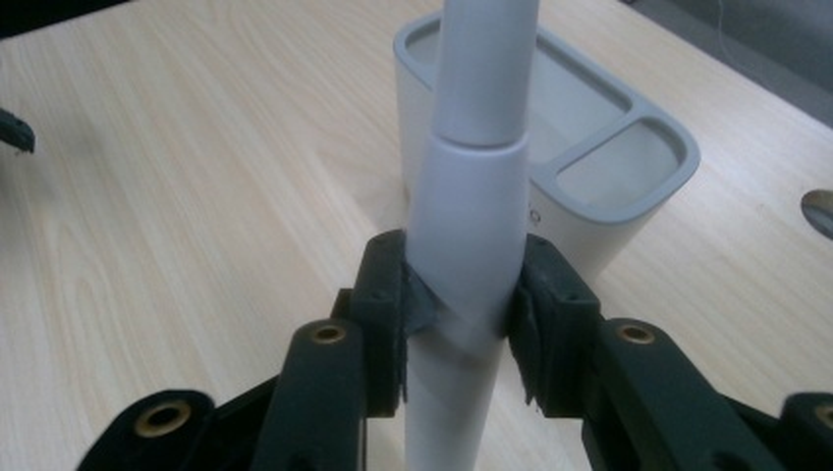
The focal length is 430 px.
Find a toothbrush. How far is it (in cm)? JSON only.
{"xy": [466, 218], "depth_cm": 7.9}
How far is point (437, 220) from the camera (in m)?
0.08
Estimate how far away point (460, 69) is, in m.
0.07
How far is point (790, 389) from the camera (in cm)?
23.7
